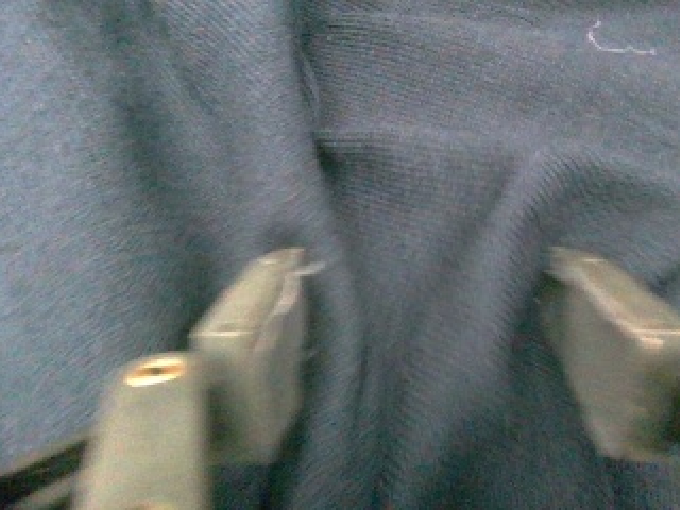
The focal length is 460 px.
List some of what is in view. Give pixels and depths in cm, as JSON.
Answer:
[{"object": "dark fabric", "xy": [430, 264], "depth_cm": 11.1}]

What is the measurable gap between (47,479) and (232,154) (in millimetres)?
81

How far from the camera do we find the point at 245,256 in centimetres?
11.6

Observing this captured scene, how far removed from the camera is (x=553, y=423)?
0.308 ft

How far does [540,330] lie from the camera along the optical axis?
0.10m

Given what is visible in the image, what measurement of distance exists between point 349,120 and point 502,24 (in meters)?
0.06

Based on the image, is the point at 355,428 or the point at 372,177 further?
the point at 372,177

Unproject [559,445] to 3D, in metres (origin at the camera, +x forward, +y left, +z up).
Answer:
(0.092, -0.046, -0.040)

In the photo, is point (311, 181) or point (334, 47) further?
point (334, 47)

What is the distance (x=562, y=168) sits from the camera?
104 mm

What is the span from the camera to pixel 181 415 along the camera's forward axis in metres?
0.06

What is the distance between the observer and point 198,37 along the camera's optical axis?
136 millimetres

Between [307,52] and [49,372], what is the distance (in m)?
0.11

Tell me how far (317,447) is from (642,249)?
3.46 inches

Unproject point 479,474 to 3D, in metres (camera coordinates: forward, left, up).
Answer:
(0.095, -0.029, -0.047)

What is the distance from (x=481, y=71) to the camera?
0.13m

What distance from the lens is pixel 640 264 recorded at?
0.10 m

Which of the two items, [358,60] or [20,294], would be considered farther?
[358,60]
